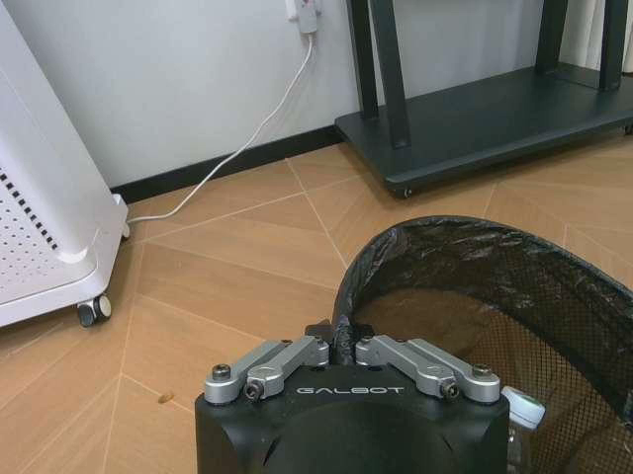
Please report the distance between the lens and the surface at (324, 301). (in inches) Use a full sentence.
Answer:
In this image, the depth of the surface at (324, 301) is roughly 25.8 inches.
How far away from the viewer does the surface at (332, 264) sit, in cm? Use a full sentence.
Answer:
In this image, the depth of the surface at (332, 264) is roughly 73.2 centimeters.
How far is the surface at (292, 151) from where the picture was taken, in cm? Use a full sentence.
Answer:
The depth of the surface at (292, 151) is 114.6 centimeters.
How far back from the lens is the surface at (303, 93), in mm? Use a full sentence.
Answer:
The distance from the camera to the surface at (303, 93) is 1073 millimeters.
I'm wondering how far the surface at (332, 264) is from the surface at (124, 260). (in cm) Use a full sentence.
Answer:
Between the surface at (124, 260) and the surface at (332, 264), the distance is 48.5 centimeters.
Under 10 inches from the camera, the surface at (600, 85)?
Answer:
no
